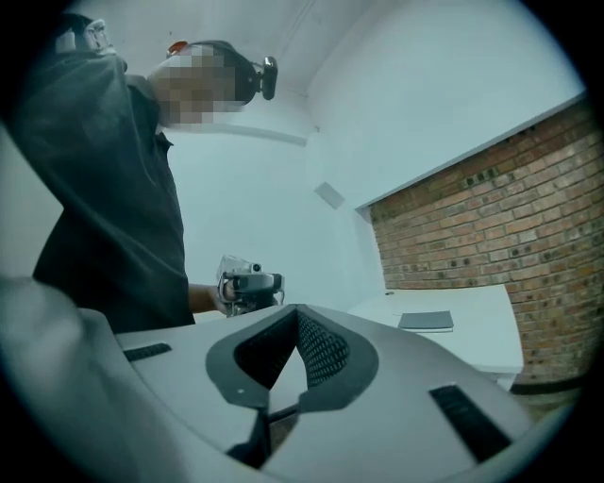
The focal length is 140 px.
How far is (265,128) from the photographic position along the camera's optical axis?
102.9 centimetres

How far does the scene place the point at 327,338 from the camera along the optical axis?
72mm

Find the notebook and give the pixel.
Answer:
(427,321)

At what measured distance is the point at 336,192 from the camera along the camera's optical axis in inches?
40.87

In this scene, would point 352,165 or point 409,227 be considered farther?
point 352,165

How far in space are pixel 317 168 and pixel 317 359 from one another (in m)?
1.184

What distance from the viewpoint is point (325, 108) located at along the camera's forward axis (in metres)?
1.164

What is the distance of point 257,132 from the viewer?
101.7 centimetres

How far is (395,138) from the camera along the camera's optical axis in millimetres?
671

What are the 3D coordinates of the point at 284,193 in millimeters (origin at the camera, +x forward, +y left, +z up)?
(982, 106, 302)

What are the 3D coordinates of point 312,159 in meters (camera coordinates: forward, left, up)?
(1.125, -0.114, 0.652)

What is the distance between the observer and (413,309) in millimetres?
541

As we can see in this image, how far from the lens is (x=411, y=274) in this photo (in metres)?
0.801

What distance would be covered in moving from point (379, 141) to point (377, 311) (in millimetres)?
1043

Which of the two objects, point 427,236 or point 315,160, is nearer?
point 427,236

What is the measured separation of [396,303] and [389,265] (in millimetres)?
338

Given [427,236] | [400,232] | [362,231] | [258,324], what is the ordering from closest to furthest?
[258,324] < [427,236] < [400,232] < [362,231]

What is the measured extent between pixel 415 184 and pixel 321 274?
867 millimetres
